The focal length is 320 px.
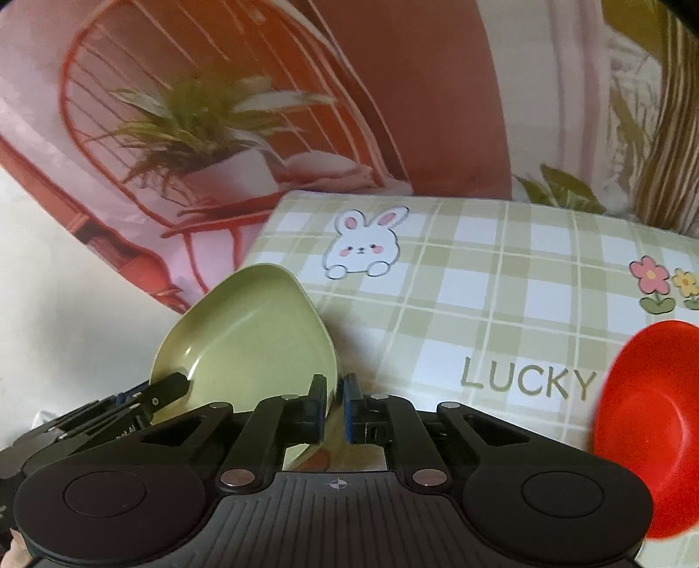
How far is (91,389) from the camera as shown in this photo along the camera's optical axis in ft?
2.995

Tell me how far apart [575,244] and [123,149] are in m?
0.521

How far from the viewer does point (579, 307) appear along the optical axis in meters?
0.184

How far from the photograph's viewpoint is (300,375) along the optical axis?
179 millimetres

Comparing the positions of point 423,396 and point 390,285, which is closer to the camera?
point 423,396

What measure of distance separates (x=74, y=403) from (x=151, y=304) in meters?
0.518

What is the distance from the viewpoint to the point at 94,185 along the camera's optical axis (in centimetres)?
41.6

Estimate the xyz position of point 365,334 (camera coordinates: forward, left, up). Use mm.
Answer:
(244, -24, -20)

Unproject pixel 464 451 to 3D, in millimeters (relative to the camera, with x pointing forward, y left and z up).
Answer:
(67, -30, -33)

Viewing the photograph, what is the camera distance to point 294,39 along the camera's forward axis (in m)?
0.191

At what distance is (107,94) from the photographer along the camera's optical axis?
0.806 feet

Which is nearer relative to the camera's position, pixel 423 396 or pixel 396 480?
pixel 396 480

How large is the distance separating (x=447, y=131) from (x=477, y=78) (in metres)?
0.066

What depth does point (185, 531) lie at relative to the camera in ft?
0.131

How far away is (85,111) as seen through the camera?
0.267 m

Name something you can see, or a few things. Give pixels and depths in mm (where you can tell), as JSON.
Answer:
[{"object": "word LUCKY", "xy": [529, 380], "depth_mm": 178}, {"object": "red bowl", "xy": [647, 428]}, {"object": "checked tablecloth", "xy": [481, 297], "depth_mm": 221}]

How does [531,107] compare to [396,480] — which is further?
[531,107]

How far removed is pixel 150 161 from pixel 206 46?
21.4 cm
